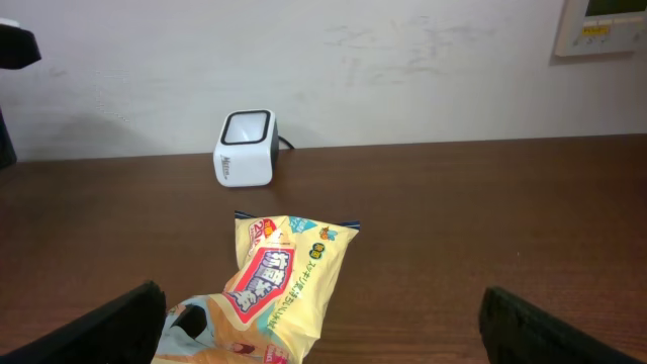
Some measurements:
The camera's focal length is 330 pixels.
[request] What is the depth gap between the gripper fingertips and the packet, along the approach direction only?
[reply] Approximately 11.2 cm
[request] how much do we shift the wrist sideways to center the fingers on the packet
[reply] Left: 5.3 cm
